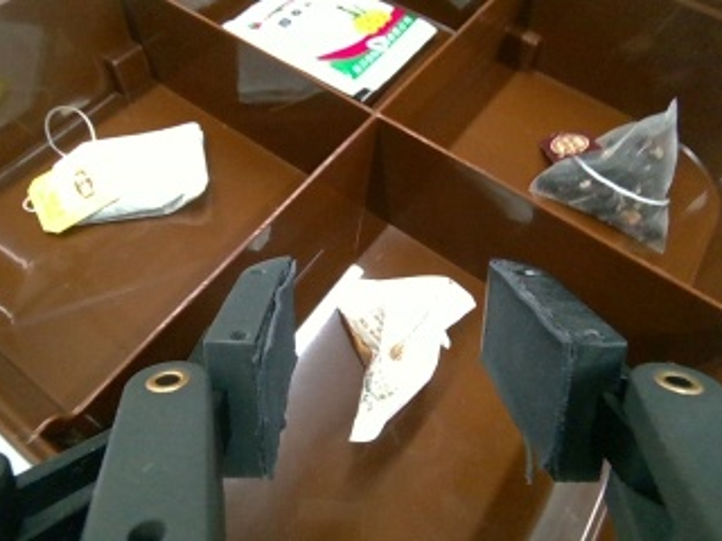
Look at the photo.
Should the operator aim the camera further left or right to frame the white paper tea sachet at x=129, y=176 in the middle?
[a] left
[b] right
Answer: [a] left
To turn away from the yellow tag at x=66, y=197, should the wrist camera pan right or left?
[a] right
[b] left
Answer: [a] right
